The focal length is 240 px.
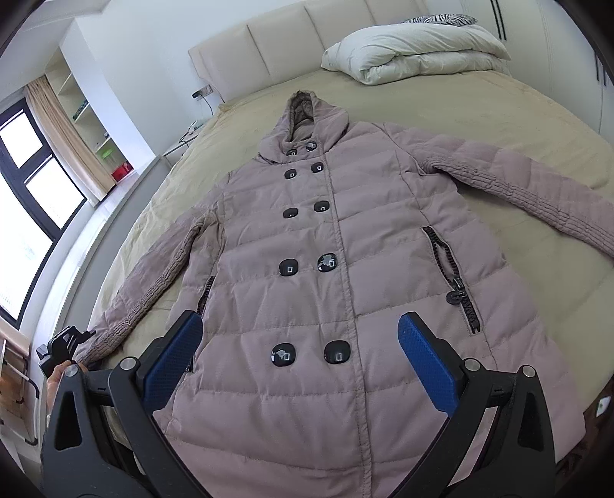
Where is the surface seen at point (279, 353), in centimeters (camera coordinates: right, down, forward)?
(-2.5, 11.7, 24.5)

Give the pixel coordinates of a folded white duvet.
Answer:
(415,54)

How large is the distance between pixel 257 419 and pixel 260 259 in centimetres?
22.7

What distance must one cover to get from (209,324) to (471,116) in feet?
2.539

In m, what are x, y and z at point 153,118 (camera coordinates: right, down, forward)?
(-1.322, -1.162, 1.589)

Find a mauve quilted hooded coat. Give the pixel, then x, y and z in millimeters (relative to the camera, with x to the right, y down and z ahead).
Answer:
(330,291), at (35, 52, 278)

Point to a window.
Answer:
(27, 184)

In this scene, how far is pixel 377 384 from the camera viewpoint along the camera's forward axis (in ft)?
0.616

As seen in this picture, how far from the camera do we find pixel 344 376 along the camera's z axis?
20.4 centimetres

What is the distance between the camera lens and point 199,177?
2.438ft

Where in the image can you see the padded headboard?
[292,42]

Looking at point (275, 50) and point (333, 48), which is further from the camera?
point (275, 50)

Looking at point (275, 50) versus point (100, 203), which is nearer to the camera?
point (275, 50)

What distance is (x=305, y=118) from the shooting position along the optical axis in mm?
674

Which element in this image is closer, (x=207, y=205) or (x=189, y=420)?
(x=189, y=420)

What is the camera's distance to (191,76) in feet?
4.940

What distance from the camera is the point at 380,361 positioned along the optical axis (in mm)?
202

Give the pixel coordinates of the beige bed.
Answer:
(518, 115)

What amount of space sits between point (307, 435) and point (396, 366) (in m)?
0.108

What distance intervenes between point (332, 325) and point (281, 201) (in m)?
0.262

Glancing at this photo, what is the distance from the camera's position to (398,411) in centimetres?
16.4

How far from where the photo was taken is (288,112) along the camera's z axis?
2.158ft
